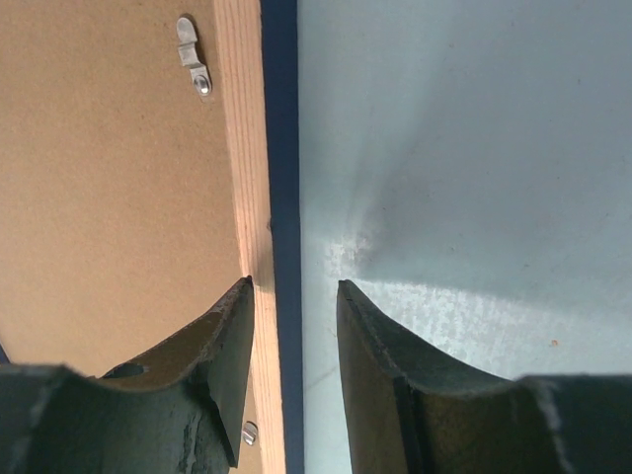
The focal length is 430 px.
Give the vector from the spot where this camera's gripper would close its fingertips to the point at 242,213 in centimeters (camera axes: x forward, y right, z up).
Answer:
(0.3, -1.9, 2.5)

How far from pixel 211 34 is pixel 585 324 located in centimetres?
14.0

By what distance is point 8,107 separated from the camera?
0.658 ft

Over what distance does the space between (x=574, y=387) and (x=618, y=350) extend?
0.12 metres

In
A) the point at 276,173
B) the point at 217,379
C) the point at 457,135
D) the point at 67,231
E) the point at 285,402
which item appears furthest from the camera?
the point at 67,231

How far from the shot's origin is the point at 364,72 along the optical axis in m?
0.12

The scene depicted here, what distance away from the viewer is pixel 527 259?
12.5cm

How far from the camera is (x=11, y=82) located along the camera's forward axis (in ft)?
0.62

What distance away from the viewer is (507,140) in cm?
11.3

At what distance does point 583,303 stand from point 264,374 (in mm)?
125

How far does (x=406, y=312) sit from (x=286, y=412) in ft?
0.27

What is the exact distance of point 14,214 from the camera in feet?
0.82

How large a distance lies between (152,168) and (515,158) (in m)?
0.13

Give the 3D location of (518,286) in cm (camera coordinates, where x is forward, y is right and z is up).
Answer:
(13.0, 6.1, -1.5)

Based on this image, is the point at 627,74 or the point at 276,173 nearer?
the point at 627,74

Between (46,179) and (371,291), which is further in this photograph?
(46,179)

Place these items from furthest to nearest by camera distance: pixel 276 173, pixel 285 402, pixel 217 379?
1. pixel 285 402
2. pixel 276 173
3. pixel 217 379

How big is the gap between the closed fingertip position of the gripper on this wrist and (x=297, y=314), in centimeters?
2.9

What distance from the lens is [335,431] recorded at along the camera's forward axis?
20.8 centimetres

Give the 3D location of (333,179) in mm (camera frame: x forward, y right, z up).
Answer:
(141, 6, 19)

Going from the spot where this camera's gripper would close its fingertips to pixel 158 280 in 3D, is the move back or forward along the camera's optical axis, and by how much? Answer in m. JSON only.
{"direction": "forward", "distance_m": 0.055}

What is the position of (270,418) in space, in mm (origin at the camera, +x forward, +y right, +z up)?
(203, -22, -87)

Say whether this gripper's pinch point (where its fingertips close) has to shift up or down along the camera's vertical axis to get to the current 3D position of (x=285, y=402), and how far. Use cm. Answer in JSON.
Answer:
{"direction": "down", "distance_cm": 5.9}

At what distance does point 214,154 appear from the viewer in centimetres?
14.9

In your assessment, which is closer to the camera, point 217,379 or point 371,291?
point 217,379

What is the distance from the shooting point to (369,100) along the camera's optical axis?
0.12 meters

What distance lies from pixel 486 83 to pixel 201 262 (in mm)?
126
